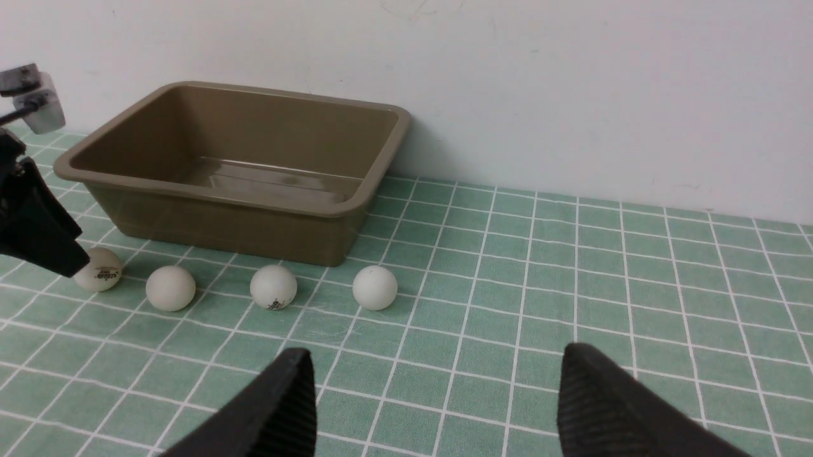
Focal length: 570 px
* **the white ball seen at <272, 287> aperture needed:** 40 millimetres
